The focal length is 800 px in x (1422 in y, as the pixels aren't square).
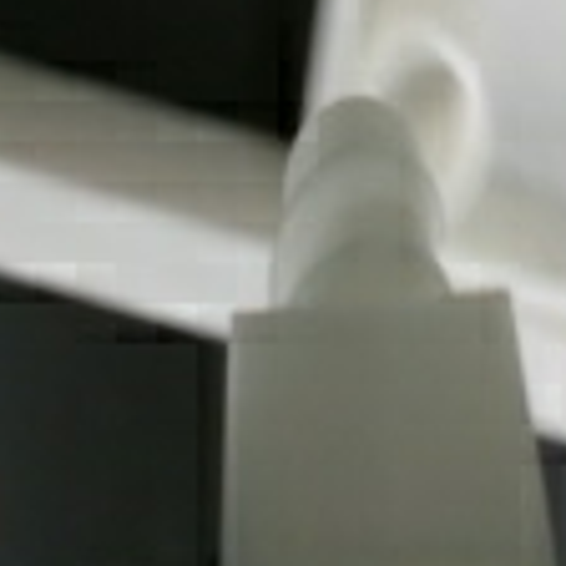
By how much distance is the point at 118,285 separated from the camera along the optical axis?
22.4cm

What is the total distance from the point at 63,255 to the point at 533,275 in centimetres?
12.7

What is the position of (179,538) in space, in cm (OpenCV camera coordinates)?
(-3.8, 5.3, 29.9)

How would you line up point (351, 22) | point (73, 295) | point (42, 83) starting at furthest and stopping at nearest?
point (73, 295)
point (42, 83)
point (351, 22)

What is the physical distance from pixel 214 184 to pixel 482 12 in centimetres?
7.8

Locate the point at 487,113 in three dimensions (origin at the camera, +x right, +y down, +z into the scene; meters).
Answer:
(0.057, -0.026, 0.217)

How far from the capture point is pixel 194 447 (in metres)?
0.281

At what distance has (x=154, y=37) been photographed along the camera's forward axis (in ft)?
0.743

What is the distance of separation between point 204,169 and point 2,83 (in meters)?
0.061

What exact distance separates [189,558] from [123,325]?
63 mm

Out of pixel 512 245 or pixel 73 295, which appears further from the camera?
pixel 73 295

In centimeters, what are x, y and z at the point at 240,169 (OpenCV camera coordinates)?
(-1.2, -1.8, 22.6)

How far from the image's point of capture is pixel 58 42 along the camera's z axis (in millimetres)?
232

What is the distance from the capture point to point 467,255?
207 mm

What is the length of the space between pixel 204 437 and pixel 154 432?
1.8 centimetres

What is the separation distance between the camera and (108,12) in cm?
22.6

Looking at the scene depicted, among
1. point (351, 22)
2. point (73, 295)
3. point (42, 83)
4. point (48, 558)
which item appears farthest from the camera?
point (48, 558)

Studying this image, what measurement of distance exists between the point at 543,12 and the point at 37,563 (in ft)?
0.720

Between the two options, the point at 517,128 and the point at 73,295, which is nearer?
the point at 517,128

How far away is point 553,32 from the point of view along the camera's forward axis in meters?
0.207

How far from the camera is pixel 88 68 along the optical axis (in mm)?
233

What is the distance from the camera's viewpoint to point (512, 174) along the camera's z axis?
0.223 meters
